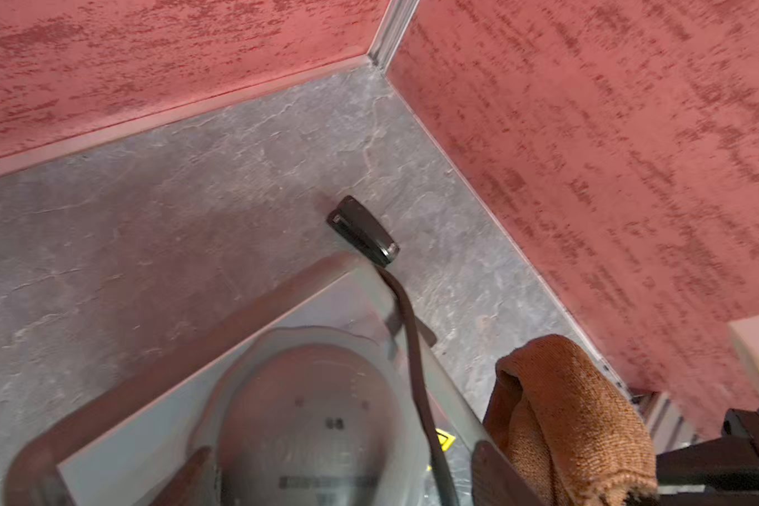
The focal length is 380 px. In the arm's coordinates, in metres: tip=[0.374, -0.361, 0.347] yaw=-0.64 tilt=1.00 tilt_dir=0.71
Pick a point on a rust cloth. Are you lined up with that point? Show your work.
Rust cloth: pixel (565, 427)
Going straight down, the gripper lands at: (337, 462)
Error right in the picture ≈ 0.119 m
Error up in the picture ≈ 0.014 m
Picture right, in the arm's axes = (cos(yaw), sin(yaw)) = (cos(-0.64), sin(-0.64)) = (0.802, -0.597)
Picture up, in the arm's axes = (-sin(yaw), cos(yaw)) = (0.597, 0.802)
Move = error right · picture right + error up · picture up = 0.119 · (0.802, -0.597) + 0.014 · (0.597, 0.802) = (0.104, -0.060) m
New position = tip + move = (0.374, -0.361) + (0.104, -0.060) = (0.478, -0.421) m
Distance to move = √(0.104² + (-0.060)²) = 0.120 m
Lined up (within 0.02 m)? 0.120 ≥ 0.02, so no
